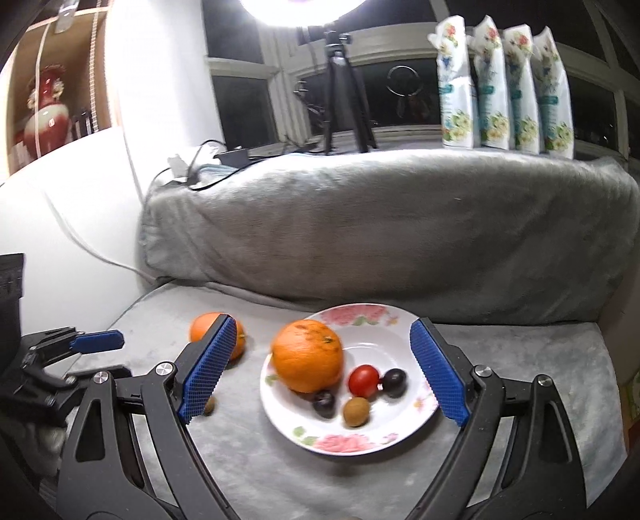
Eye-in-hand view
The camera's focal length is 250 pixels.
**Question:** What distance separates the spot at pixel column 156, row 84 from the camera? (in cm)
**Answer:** Approximately 40.0 cm.

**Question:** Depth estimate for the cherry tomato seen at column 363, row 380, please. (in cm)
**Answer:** 19.5 cm from the camera.

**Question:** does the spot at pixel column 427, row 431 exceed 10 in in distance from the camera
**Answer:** No.

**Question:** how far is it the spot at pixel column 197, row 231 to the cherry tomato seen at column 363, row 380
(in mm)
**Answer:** ~326 mm

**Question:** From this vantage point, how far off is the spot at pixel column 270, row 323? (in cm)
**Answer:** It's 33.0 cm away.

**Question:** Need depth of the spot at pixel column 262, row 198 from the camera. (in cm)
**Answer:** It's roughly 27.7 cm from the lens.

